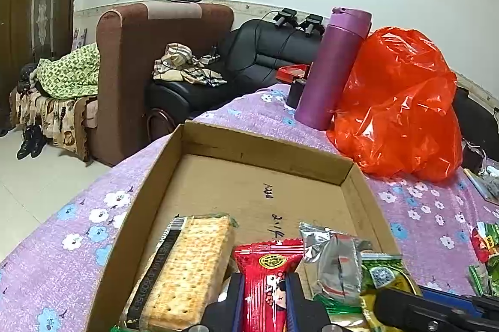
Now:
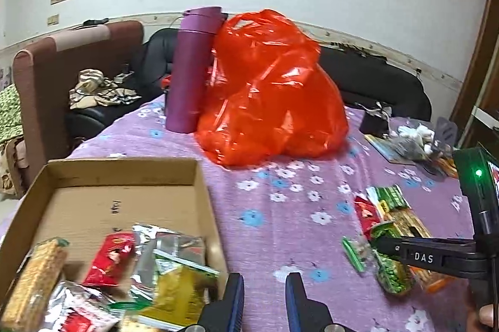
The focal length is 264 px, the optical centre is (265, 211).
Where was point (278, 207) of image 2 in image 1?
[415, 225]
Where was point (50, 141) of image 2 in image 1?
[127, 106]
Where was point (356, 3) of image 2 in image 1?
[446, 31]
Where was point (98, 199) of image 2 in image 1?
[242, 177]
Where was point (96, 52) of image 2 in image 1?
[185, 29]
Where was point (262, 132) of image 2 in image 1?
[403, 149]
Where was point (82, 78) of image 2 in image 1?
[170, 51]
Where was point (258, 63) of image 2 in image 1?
[402, 81]
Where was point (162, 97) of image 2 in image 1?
[283, 87]
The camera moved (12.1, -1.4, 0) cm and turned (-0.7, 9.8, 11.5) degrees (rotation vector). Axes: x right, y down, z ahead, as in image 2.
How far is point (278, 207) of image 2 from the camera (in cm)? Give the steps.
Same point in image 1: (415, 225)
Lens distortion: too large to triangulate
Depth ≈ 32.4 cm
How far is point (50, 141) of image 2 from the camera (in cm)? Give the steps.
Same point in image 1: (127, 106)
Lens distortion: too large to triangulate
Depth ≈ 97.0 cm
